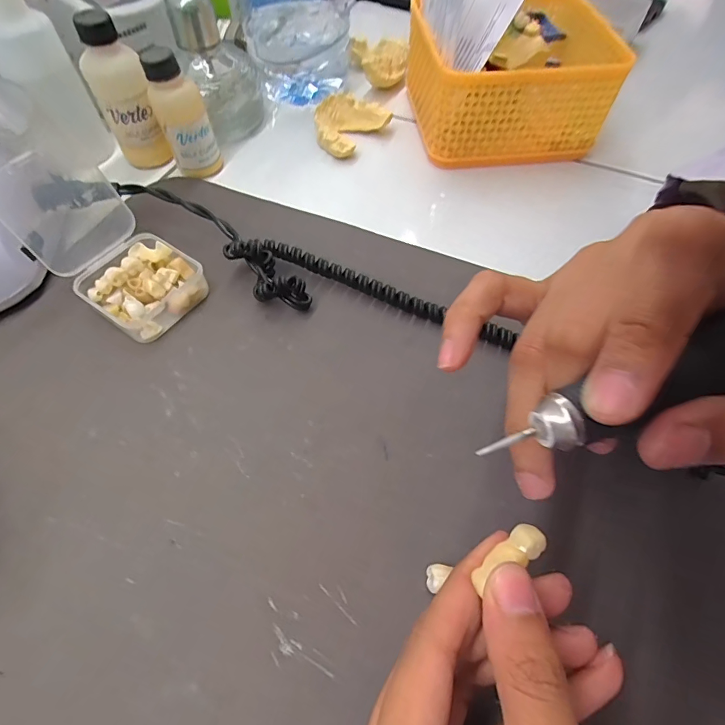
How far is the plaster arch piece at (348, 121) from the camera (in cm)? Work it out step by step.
Endpoints: (322, 149), (376, 102)
Real size: about 5.6 cm
Size in pixels = sqrt((376 - 322)^2 + (149 - 102)^2) = 72 px
Focal length: about 420 px
Depth = focal length * real size / size in pixels = 420 * 5.6 / 72 = 32.7 cm
